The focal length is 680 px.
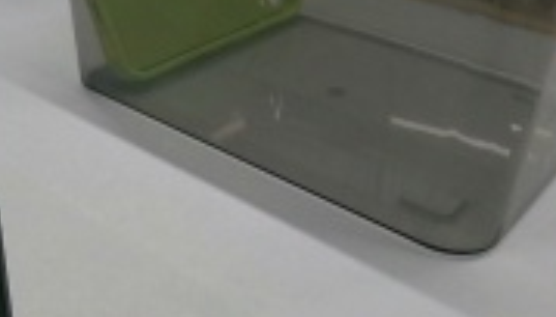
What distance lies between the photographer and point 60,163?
283 millimetres

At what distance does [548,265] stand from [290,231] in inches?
3.67

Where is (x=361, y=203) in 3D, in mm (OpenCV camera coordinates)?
(32, 17, 256)

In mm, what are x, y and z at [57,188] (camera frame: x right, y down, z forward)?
(-88, 12, 267)

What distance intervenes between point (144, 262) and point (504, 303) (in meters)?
0.12

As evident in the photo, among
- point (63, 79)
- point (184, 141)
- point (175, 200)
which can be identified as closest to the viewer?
point (175, 200)

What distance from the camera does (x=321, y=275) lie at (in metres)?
0.23

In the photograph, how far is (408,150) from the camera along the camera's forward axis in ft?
0.77

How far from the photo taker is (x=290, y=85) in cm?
25.5

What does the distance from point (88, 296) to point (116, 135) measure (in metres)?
0.10

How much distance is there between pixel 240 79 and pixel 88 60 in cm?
10.1

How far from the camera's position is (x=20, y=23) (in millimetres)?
413

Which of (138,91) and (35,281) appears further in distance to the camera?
(138,91)

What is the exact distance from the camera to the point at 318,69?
0.24 metres

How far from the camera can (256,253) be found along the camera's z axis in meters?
0.24

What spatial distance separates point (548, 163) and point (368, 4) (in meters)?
0.10

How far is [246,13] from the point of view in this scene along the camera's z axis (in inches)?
10.01

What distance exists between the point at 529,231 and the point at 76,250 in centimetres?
16.9

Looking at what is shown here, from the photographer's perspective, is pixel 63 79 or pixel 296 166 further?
pixel 63 79

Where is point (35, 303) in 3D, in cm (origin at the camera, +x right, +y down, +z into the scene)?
(-7.8, 4.6, 21.3)

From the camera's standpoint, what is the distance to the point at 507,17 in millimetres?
202

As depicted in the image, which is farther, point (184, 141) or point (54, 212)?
point (184, 141)

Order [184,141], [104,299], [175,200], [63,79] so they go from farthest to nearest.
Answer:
[63,79]
[184,141]
[175,200]
[104,299]
